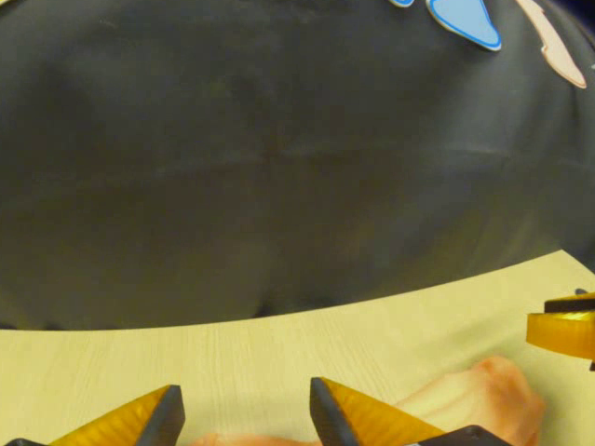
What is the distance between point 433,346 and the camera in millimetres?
259

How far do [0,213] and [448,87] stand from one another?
451 mm

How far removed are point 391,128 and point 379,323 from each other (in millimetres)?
219

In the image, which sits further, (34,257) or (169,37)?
(34,257)

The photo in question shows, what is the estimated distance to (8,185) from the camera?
16.5cm

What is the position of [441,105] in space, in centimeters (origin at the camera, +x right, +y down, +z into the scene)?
(14.8, -13.3, 25.1)

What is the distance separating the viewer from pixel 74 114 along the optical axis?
0.168m

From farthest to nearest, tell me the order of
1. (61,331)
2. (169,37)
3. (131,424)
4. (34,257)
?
(61,331) > (34,257) > (169,37) > (131,424)

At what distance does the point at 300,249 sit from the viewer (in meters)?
0.278

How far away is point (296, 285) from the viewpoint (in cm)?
29.8

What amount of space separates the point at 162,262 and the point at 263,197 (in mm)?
112

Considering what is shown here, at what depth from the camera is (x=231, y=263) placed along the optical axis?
26.5cm

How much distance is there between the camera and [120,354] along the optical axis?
228 millimetres

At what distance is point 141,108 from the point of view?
0.606ft

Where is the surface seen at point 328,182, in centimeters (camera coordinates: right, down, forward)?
(2.7, -3.9, 25.5)

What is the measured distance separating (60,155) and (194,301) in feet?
0.659

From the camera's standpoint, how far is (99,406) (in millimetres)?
166

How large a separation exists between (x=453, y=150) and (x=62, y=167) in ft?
1.194

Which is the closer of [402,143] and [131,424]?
[131,424]

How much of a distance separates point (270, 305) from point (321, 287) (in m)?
0.059

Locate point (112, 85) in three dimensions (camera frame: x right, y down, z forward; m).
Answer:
(-0.130, -0.123, 0.170)

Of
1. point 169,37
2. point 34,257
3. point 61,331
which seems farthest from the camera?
point 61,331

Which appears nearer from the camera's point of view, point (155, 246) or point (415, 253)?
point (155, 246)
